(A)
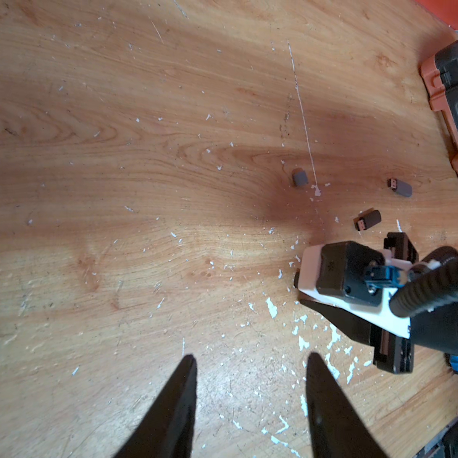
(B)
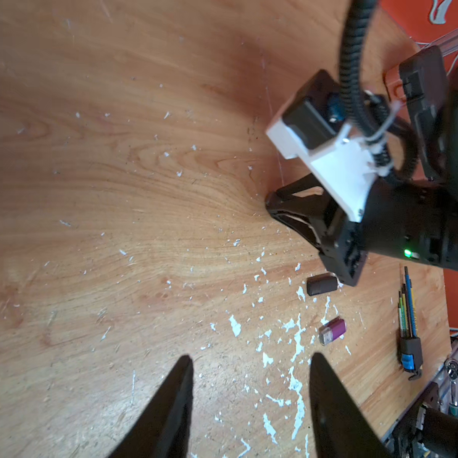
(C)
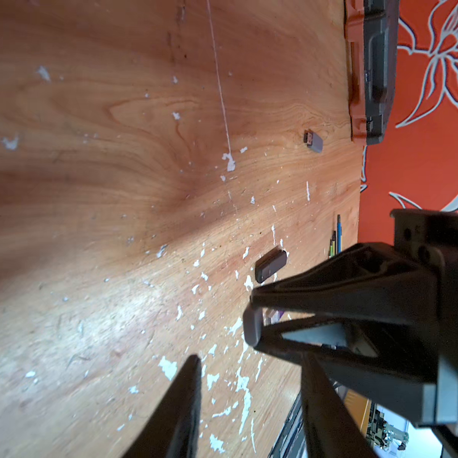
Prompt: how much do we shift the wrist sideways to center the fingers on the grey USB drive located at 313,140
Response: right by 80 mm

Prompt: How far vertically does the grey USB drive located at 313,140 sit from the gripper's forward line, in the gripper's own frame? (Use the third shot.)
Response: up by 26 mm

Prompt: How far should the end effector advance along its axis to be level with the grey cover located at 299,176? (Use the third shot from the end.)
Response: 223 mm

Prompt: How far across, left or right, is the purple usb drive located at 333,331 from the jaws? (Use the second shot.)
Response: right by 105 mm

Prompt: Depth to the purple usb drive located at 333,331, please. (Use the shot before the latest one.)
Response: 328 mm

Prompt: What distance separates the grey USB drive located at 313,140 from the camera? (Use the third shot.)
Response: 327 mm

